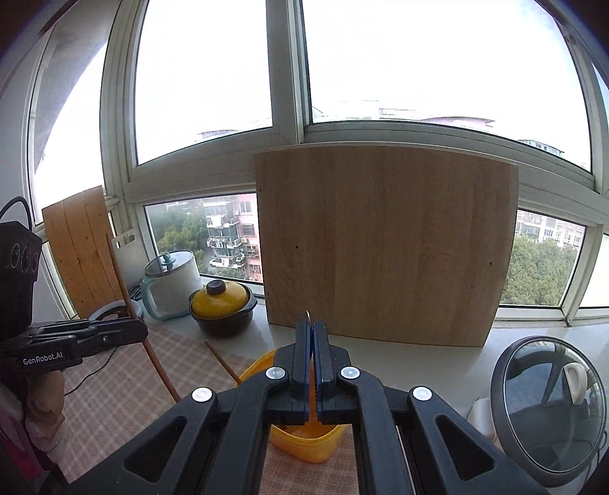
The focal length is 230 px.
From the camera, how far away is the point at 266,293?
0.559 m

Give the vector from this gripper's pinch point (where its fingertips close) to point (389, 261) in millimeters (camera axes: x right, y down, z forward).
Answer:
(161, -44, 309)

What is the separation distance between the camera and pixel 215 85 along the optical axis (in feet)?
1.513

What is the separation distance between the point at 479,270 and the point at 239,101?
67.1 centimetres

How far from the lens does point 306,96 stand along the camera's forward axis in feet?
1.434

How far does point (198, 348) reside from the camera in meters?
0.502

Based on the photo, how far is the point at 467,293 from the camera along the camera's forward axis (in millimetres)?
400

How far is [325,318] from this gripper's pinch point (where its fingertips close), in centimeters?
41.2

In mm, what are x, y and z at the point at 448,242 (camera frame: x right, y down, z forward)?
(269, -43, 386)

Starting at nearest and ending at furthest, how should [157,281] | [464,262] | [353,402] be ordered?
[353,402] < [464,262] < [157,281]

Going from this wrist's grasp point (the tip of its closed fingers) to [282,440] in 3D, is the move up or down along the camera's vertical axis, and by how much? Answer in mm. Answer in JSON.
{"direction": "down", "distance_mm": 182}

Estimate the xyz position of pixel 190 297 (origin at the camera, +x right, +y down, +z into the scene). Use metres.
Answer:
(-0.311, 0.087, 0.568)

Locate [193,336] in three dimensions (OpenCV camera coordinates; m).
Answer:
(-0.296, 0.187, 0.539)

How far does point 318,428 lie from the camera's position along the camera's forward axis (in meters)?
0.305

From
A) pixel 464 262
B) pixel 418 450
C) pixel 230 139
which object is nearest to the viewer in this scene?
pixel 418 450

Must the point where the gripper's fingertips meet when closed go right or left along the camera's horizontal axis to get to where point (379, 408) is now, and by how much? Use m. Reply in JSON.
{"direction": "right", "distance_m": 0.021}

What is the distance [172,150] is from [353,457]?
2.851ft

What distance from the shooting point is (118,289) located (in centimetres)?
67.8

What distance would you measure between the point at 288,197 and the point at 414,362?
43.5cm

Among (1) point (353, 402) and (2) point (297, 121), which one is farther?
(2) point (297, 121)

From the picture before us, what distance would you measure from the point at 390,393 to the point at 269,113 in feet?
1.855

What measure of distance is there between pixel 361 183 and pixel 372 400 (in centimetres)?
40.3

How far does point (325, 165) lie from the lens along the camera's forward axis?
0.418 m

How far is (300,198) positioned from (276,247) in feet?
0.400

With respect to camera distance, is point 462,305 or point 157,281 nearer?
point 462,305

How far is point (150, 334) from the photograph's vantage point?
21.23 inches

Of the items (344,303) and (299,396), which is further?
(344,303)
